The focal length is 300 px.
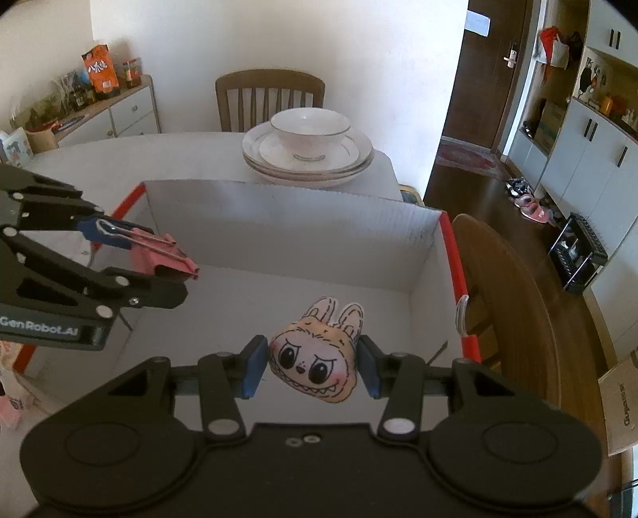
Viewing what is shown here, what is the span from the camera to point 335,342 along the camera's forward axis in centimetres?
13.7

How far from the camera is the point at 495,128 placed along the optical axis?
7.519 ft

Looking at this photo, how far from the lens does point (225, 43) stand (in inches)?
35.08

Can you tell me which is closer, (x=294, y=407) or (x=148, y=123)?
(x=294, y=407)

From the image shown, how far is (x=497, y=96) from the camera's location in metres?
2.041

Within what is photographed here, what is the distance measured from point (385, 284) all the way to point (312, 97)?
0.959m

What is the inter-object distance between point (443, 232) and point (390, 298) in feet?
0.337

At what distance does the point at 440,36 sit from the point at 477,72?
180.0 cm

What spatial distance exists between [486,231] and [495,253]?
35mm

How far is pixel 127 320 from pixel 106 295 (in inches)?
6.72

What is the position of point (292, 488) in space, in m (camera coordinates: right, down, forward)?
(-0.003, 0.036, 0.041)

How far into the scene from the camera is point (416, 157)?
119.2cm

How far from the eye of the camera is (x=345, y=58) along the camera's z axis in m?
0.913

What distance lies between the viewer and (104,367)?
21.4 centimetres

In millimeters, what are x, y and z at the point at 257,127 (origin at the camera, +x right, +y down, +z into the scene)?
(-95, -250, 460)

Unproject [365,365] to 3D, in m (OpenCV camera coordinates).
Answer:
(0.022, 0.038, 0.118)

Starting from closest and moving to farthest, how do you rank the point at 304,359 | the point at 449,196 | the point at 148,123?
1. the point at 304,359
2. the point at 148,123
3. the point at 449,196

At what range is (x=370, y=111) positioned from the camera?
1069mm

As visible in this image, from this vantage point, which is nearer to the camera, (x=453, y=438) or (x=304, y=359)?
(x=453, y=438)

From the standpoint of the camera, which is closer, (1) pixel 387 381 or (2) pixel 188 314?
(1) pixel 387 381

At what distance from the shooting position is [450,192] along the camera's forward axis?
6.230 feet

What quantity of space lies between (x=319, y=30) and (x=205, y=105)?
1.965ft

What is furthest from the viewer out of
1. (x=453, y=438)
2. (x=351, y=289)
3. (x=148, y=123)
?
(x=148, y=123)
